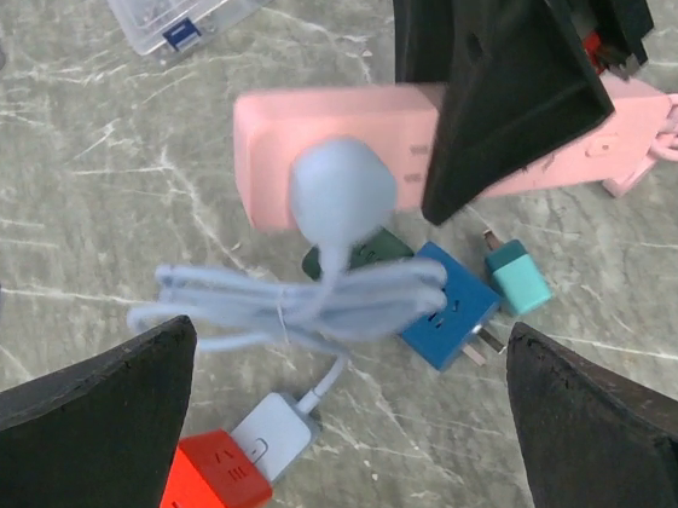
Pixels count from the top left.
(1) Which side of the frame must the teal plug be shifted toward so it is in line with the gripper?
Solution: left
(2) Is the pink power strip supposed to come closer to the camera or go farther from the camera to get to the teal plug?
Solution: farther
(3) If only the gripper can move, must it move right to line up with the pink power strip? Yes or no?
Solution: yes
